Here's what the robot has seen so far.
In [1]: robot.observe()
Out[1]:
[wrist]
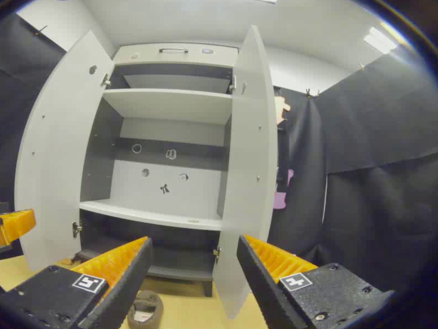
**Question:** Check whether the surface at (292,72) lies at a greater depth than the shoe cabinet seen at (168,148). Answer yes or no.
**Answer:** yes

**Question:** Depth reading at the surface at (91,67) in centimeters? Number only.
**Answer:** 37.7

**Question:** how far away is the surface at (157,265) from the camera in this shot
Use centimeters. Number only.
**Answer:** 45.9

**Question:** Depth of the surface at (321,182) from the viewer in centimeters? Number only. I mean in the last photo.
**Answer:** 107.1

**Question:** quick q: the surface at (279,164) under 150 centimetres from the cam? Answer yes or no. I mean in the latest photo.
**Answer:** yes

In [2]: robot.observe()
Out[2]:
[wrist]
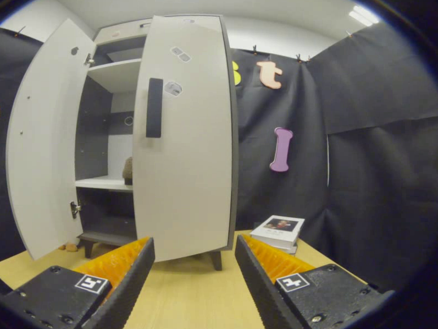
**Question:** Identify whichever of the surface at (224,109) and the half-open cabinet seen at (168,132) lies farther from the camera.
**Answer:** surface at (224,109)

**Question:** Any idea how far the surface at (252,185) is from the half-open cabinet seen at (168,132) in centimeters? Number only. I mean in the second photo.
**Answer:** 73.4

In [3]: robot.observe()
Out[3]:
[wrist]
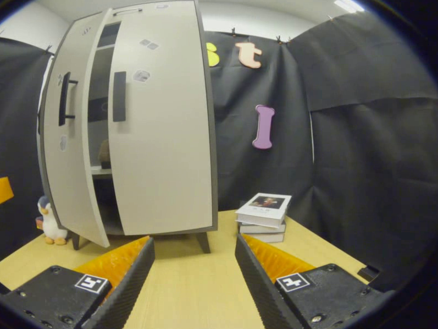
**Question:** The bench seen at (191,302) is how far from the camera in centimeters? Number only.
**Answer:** 27.9

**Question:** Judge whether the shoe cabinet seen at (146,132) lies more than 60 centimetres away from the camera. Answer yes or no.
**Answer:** no

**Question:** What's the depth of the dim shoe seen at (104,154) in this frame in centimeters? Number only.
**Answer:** 38.6

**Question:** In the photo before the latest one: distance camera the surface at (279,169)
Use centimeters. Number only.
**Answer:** 103.1

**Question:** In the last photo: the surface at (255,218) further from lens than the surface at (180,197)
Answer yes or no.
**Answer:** yes

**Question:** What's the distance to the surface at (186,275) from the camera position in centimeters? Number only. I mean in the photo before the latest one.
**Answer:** 43.6

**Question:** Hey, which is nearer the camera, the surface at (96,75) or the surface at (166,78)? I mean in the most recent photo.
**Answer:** surface at (166,78)

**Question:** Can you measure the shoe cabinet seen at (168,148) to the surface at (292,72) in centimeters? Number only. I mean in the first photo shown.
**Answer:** 144.8

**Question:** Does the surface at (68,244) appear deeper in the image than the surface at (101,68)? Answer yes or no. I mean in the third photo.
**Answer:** no

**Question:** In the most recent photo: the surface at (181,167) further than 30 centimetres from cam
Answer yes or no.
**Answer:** yes

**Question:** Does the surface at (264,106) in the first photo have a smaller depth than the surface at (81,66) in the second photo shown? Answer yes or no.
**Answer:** yes

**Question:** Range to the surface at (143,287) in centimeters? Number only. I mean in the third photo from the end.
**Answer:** 43.2

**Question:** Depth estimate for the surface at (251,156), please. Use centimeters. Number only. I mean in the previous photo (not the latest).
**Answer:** 102.1

